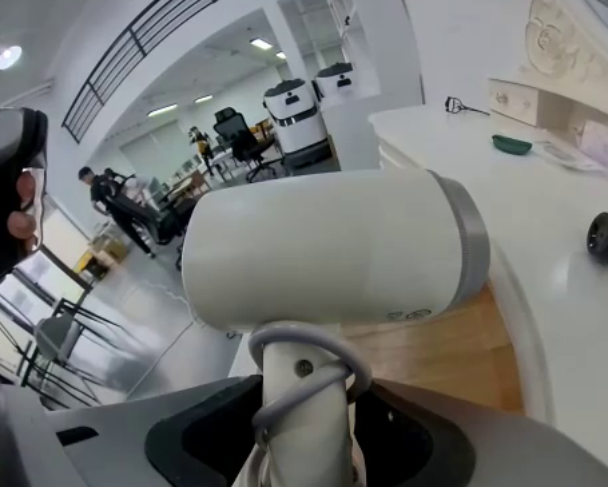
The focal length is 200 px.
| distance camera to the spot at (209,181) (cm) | 381.6 |
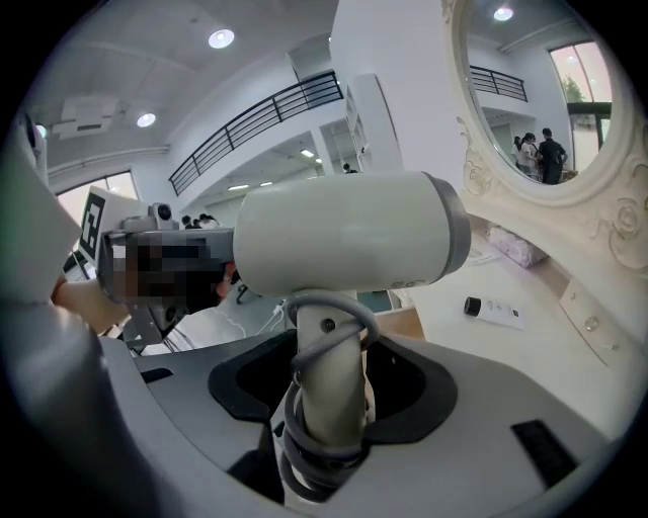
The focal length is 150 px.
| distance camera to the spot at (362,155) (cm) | 153.2 |
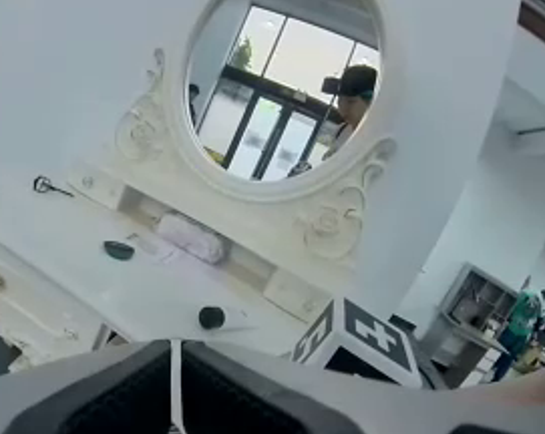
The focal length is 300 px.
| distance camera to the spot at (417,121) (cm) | 70.1 |
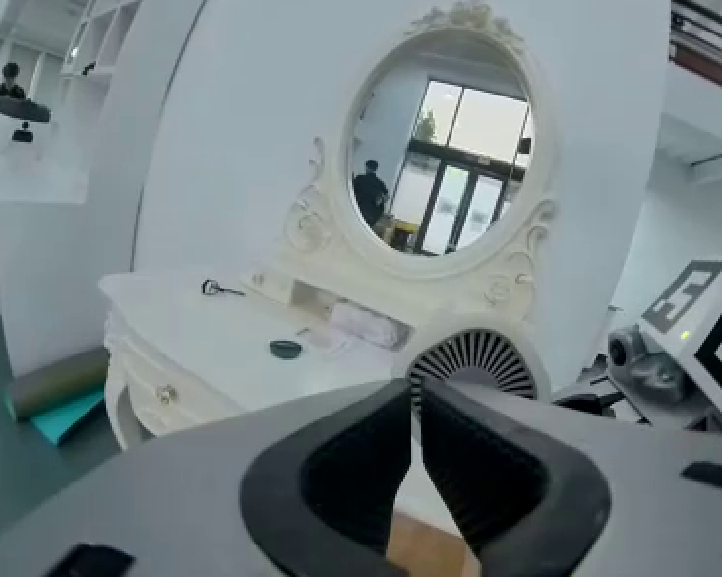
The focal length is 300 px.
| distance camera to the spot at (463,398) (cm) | 9.9 |
